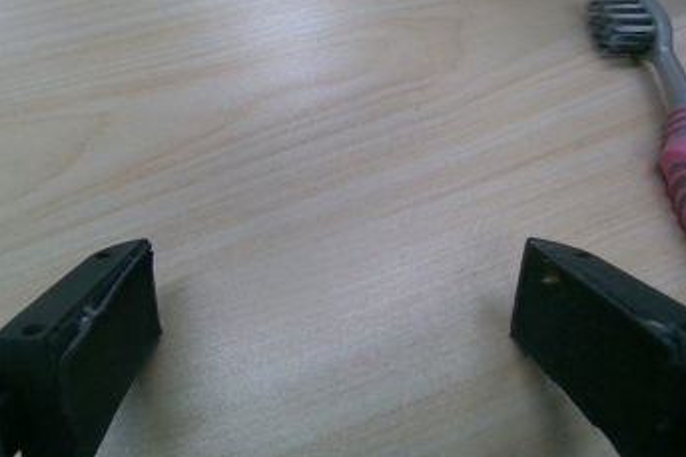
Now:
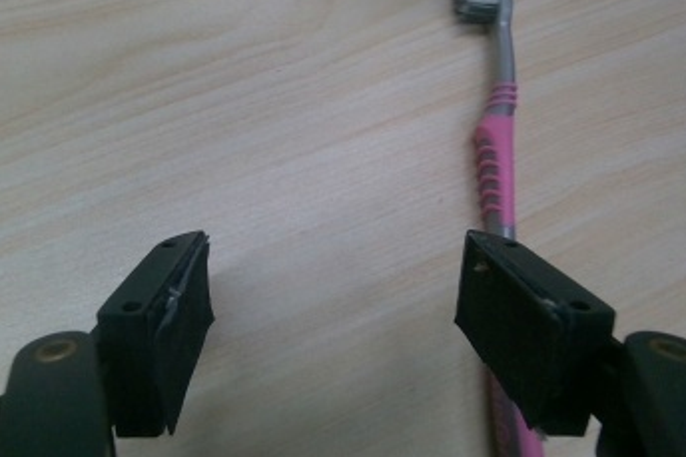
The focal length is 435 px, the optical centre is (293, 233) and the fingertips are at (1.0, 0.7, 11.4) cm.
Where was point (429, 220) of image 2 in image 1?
[625, 260]
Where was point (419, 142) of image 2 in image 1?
[591, 174]
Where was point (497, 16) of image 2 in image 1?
[654, 43]
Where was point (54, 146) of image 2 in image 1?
[189, 185]
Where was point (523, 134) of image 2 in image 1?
out of view
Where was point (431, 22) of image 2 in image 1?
[574, 58]
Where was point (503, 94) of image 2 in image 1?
out of view
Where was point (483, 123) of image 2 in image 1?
[672, 147]
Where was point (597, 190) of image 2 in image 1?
out of view
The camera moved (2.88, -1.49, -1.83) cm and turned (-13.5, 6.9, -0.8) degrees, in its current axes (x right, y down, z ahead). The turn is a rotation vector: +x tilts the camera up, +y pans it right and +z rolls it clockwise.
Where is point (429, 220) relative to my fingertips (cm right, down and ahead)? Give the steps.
Same point in image 1: (625, 260)
Lens distortion: small
With the camera's turn undone = (625, 260) rotated by (13.5, -6.9, 0.8) degrees = (552, 163)
Shift in x = 552 - 429 = 123 px
Pixels from centre = 552 - 293 = 259 px
Depth = (focal length * move right - pixels from centre * move ahead) / shift = (435 * 2.88 - 259 * (-1.83)) / 123 = (1252.8 - (-473.97)) / 123 = 1726.77 / 123 = 14.0 cm
Right of the camera = (x - centre x) * depth / focal length = (429 - 293) * 14.0 / 435 = 4.4 cm
Down from the camera = (y - centre y) * depth / focal length = (220 - 233) * 14.0 / 435 = -0.4 cm
Offset = (right, down, depth) - fingertips = (4.4, -0.4, 14.0) - (1.0, 0.7, 11.4) = (3.4, -1.1, 2.6) cm
Between the fingers? no
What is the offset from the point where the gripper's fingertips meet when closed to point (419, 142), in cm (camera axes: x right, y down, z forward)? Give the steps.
Same point in image 1: (591, 174)
Lens distortion: small
With the camera's turn undone = (591, 174) rotated by (13.5, -6.9, 0.8) degrees = (535, 76)
Shift in x = 535 - 419 = 116 px
Pixels from centre = 535 - 293 = 242 px
Depth = (focal length * move right - pixels from centre * move ahead) / shift = (435 * 2.88 - 242 * (-1.83)) / 116 = (1252.8 - (-442.86)) / 116 = 1695.66 / 116 = 14.6 cm
Right of the camera = (x - centre x) * depth / focal length = (419 - 293) * 14.6 / 435 = 4.2 cm
Down from the camera = (y - centre y) * depth / focal length = (142 - 233) * 14.6 / 435 = -3.1 cm
Offset = (right, down, depth) - fingertips = (4.2, -3.1, 14.6) - (1.0, 0.7, 11.4) = (3.2, -3.8, 3.2) cm
Between the fingers? no
